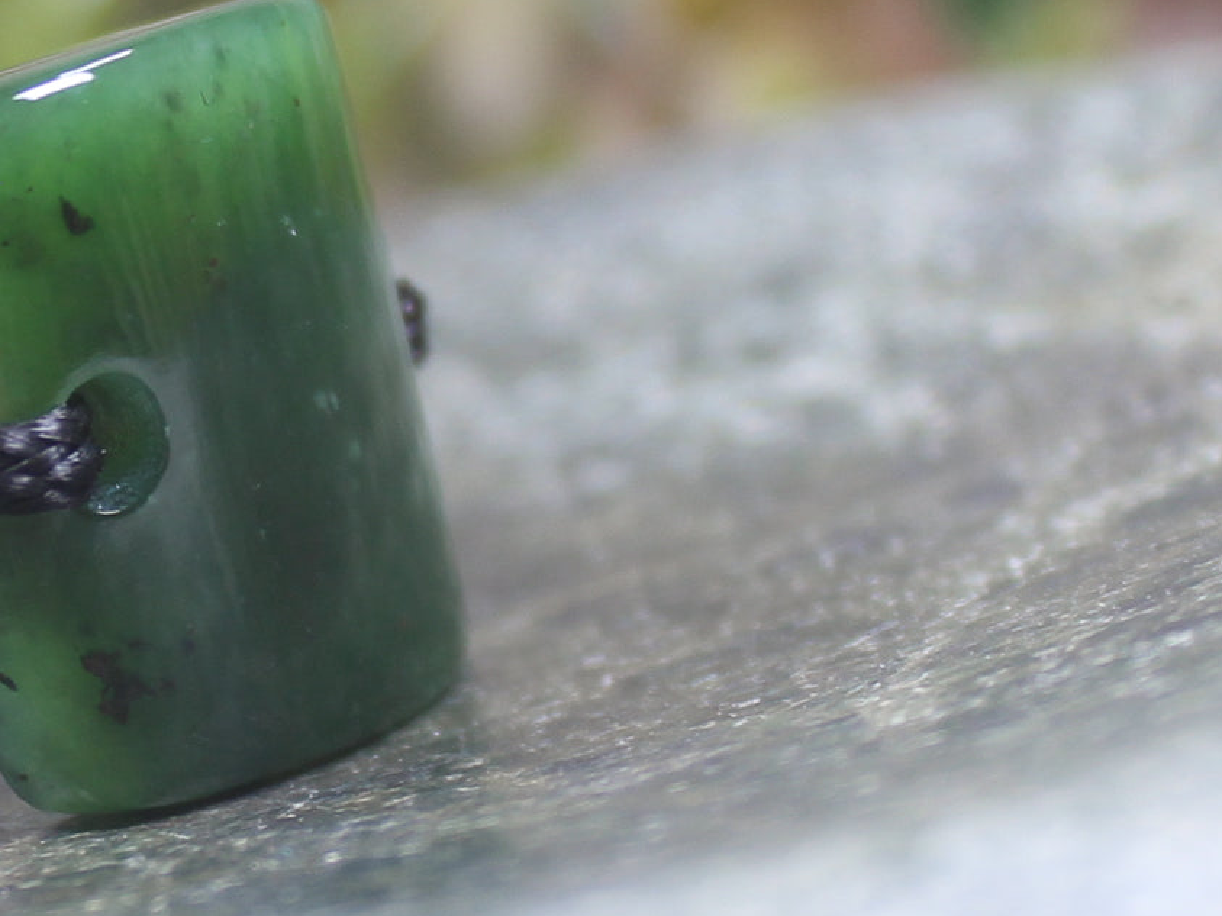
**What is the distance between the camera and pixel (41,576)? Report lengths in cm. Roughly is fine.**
6

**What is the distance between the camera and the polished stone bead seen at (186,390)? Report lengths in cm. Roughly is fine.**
6

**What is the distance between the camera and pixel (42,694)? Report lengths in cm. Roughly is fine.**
6

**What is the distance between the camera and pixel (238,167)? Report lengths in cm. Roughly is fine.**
6

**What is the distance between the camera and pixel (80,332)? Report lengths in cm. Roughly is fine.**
6

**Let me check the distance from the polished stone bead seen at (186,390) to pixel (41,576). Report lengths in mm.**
5

